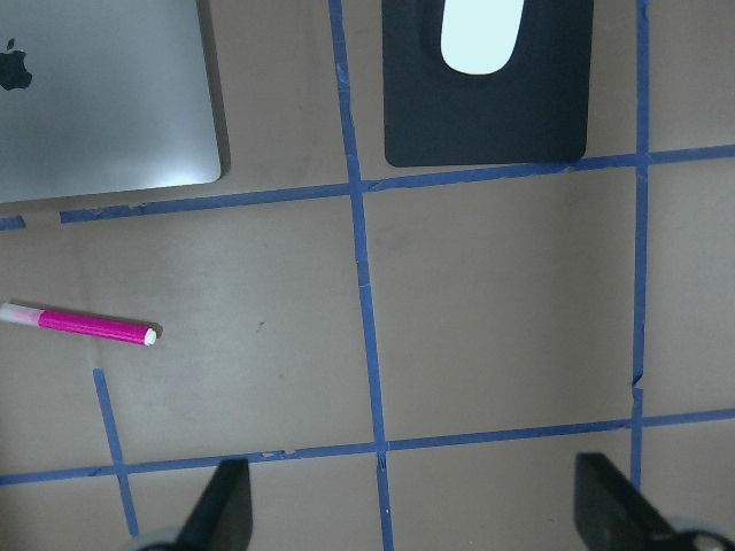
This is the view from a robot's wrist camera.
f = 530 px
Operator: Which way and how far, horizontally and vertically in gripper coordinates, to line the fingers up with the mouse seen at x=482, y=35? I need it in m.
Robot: Right 0.08 m / up 0.22 m.
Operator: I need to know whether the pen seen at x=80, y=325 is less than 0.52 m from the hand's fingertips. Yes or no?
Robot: Yes.
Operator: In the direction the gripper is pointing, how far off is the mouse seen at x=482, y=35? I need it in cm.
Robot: About 27 cm.
